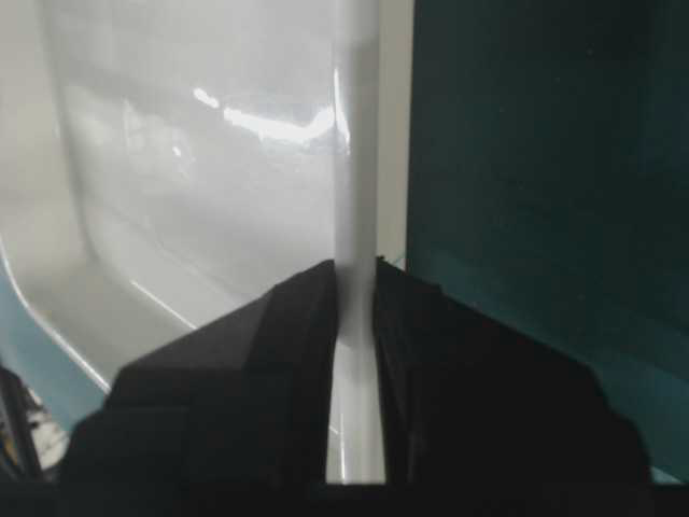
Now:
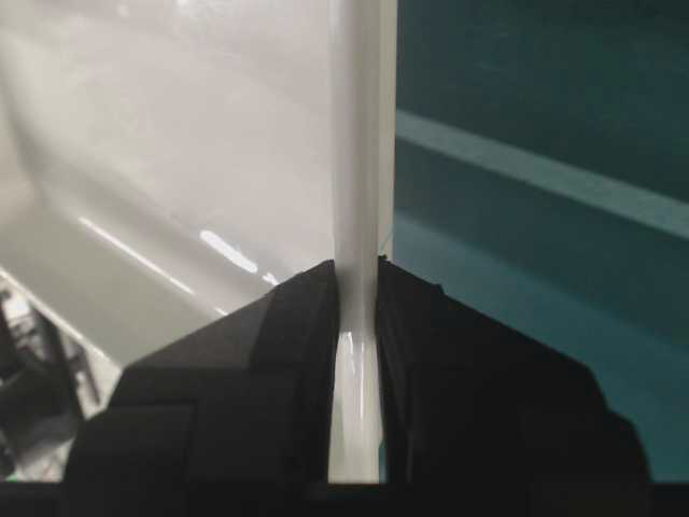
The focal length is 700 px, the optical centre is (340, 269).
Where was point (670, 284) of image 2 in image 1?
out of view
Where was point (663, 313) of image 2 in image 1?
out of view
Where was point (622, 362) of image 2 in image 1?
out of view
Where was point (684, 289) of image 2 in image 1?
out of view
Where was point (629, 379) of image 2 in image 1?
out of view
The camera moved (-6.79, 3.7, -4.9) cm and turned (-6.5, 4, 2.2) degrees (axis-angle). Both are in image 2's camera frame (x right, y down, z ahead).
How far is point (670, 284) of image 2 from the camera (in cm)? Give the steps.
In image 1: out of view, so can't triangulate
Estimated depth ≈ 24.4 cm
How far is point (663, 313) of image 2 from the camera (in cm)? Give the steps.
In image 1: out of view, so can't triangulate
Estimated depth ≈ 25.2 cm
